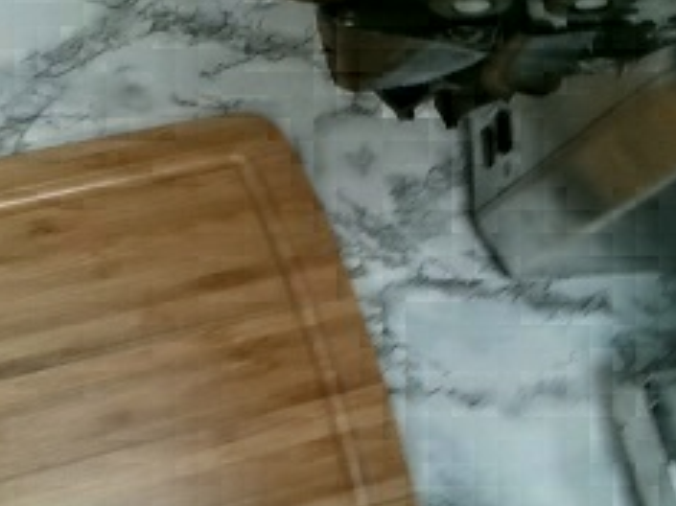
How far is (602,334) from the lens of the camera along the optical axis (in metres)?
0.395

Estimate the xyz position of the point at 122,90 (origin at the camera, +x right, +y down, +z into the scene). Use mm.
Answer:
(-94, -71, 381)

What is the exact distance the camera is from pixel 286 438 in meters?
0.343

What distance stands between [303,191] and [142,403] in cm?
10.8

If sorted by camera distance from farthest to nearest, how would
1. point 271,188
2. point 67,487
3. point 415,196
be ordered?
1. point 415,196
2. point 271,188
3. point 67,487

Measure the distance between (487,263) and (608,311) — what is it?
0.057 metres

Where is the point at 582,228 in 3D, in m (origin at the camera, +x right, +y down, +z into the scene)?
(0.082, -0.008, 0.306)

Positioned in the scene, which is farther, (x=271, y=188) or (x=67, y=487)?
(x=271, y=188)

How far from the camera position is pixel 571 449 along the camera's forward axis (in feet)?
1.252

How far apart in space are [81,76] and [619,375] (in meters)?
0.266

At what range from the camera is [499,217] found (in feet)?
1.144

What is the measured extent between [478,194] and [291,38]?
11.3cm

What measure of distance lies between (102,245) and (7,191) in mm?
43

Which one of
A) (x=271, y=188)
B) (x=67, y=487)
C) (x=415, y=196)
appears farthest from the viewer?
(x=415, y=196)

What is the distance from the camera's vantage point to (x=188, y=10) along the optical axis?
1.296 ft

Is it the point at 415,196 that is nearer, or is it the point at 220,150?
the point at 220,150

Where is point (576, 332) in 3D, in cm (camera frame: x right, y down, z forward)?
(10.3, 3.4, 39.3)

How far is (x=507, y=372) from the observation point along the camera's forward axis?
1.259 feet

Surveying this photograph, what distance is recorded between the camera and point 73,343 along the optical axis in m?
0.335

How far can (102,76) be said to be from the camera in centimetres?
38.1

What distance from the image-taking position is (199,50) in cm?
39.2

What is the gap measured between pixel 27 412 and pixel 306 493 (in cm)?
11.0

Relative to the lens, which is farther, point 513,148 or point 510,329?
point 510,329
